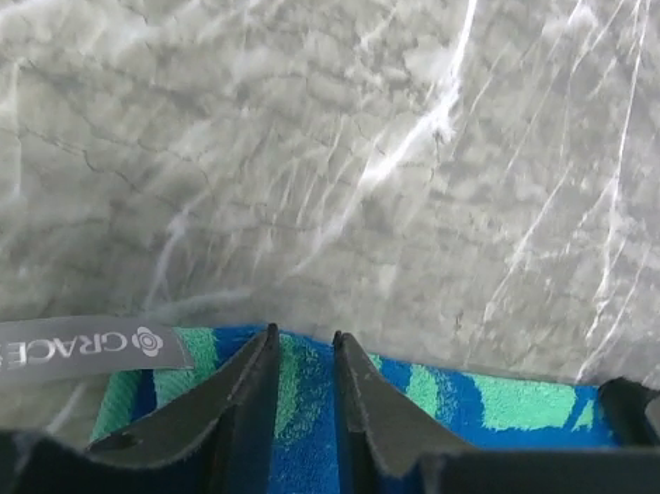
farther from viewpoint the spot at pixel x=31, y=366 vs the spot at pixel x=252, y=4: The spot at pixel x=252, y=4
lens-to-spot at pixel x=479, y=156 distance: 19.5 cm
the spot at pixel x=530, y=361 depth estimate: 22.6 cm
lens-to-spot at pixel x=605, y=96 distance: 23.6 cm
